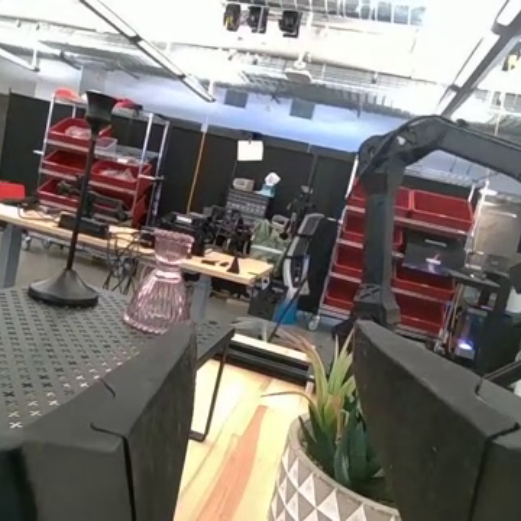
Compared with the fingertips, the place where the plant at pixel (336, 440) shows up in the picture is lower.
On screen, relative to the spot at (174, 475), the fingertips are higher.
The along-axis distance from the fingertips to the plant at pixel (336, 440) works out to 0.136 meters.
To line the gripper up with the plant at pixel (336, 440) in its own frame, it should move 0.051 meters right and 0.144 meters down.
